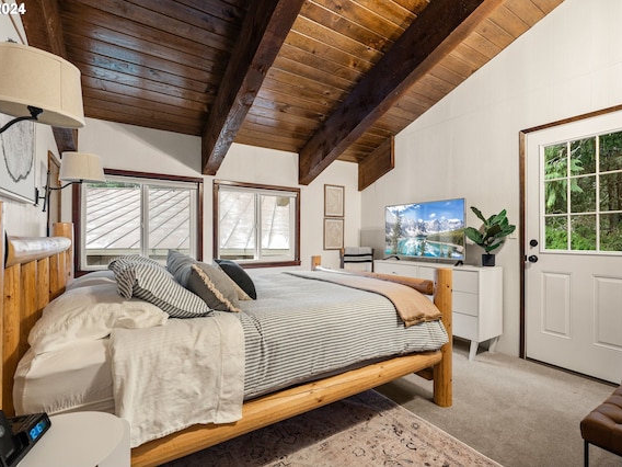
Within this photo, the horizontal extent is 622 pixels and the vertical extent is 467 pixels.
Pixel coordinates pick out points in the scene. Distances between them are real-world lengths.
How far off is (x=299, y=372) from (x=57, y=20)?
273 cm

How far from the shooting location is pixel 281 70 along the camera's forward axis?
3.17 metres

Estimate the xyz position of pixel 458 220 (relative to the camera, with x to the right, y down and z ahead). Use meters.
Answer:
(1.60, -0.14, 3.46)

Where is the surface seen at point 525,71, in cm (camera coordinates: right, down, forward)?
(207, -156, 305)

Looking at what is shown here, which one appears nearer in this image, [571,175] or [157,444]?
[157,444]

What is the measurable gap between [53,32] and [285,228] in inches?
118

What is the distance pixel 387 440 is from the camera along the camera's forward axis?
1.82m

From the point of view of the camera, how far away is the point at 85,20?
244 centimetres

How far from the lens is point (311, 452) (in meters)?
1.75

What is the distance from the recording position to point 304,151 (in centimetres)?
443

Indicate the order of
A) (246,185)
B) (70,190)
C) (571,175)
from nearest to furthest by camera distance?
(571,175) → (70,190) → (246,185)

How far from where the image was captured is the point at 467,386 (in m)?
2.47

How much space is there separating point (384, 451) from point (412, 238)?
2.64 metres

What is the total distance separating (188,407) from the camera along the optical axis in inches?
51.5

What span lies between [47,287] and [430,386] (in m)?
2.55

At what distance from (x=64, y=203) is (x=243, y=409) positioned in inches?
118

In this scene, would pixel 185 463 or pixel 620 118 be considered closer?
pixel 185 463

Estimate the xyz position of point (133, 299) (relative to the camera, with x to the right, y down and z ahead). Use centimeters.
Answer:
(-76, 29, 144)

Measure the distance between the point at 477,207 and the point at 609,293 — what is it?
134cm

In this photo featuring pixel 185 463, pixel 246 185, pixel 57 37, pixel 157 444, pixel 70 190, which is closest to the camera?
pixel 157 444

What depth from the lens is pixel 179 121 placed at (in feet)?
11.9

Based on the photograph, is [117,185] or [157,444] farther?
[117,185]

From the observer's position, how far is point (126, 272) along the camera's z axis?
1.43 metres
